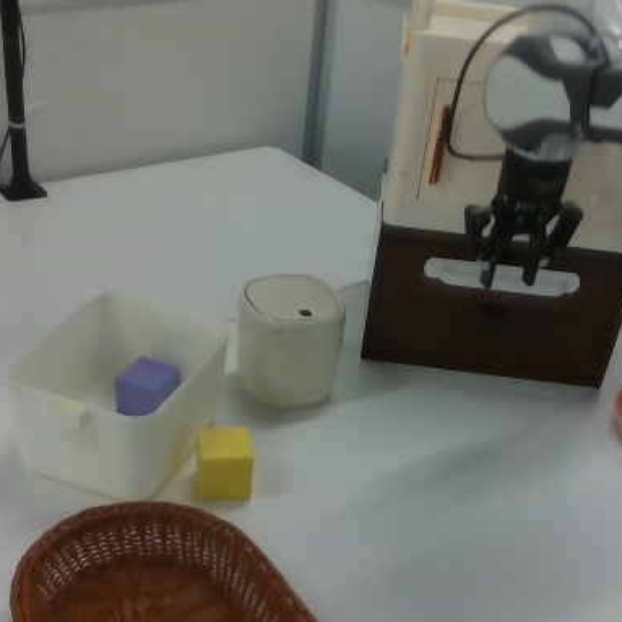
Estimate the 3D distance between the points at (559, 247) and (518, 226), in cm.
7.1
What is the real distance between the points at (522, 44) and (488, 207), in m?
0.245
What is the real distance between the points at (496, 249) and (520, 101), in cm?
27.1
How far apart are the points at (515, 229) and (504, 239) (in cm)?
1.7
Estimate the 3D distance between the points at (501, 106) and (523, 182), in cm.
17.6
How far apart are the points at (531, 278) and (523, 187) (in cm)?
14.4
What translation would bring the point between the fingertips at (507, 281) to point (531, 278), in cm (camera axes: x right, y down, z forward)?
2.8, -0.3, -0.5
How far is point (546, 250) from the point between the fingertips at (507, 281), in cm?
6.1
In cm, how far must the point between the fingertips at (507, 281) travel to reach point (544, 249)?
6.1
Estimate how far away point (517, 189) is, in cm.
109.8
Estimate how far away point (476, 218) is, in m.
1.125
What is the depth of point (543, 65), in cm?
88.6
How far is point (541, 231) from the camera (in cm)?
114.8
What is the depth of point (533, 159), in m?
1.094
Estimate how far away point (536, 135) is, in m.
0.918
